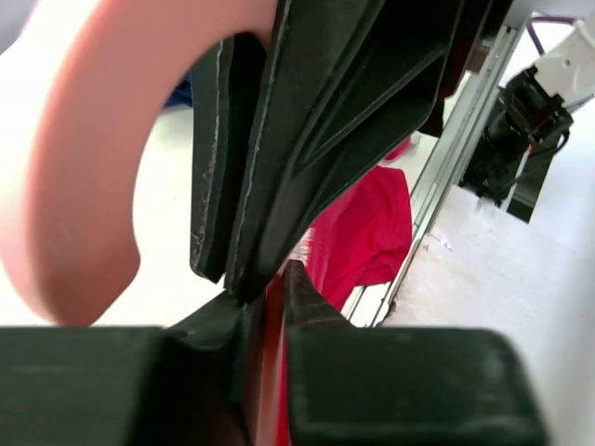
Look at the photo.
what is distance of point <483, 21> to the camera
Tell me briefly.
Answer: In camera coordinates, point <483, 21> has a depth of 95 millimeters.
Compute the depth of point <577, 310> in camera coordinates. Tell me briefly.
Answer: From the lens, point <577, 310> is about 491 millimeters away.
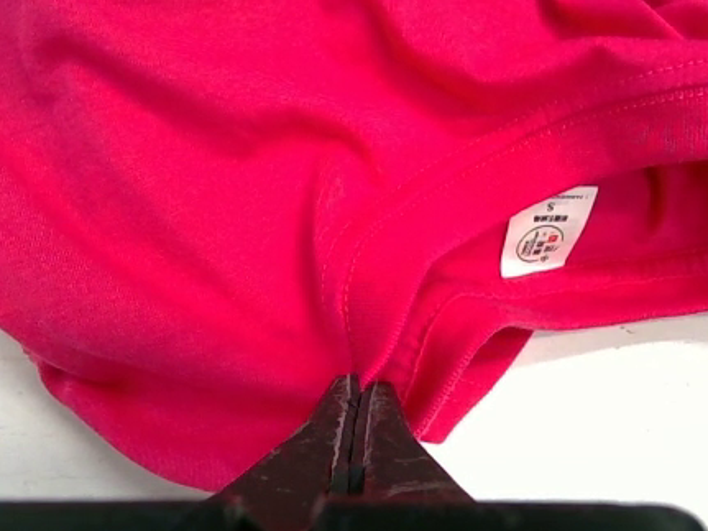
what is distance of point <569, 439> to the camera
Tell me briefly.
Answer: In camera coordinates, point <569, 439> has a depth of 218 millimeters.
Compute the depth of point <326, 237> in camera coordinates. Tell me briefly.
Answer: From the lens, point <326, 237> is about 172 millimeters away.
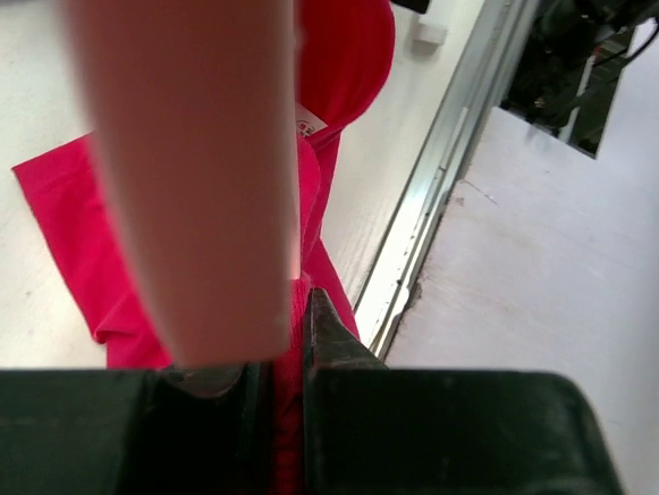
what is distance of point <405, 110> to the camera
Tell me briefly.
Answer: In camera coordinates, point <405, 110> has a depth of 442 millimeters.
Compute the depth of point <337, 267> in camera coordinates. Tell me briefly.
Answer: From the lens, point <337, 267> is about 395 millimeters away.
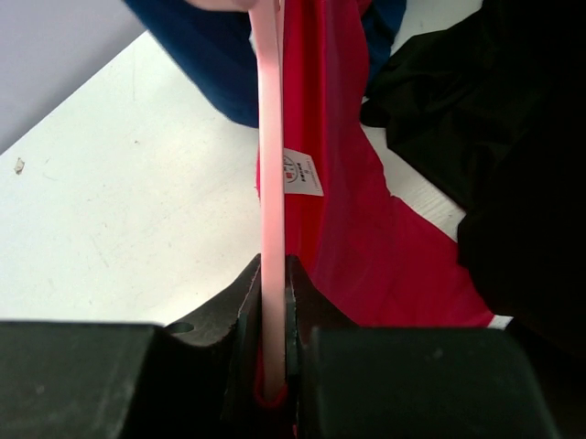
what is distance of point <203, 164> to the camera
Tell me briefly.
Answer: In camera coordinates, point <203, 164> has a depth of 518 millimeters.
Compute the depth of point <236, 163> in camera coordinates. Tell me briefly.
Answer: From the lens, point <236, 163> is about 501 millimeters away.
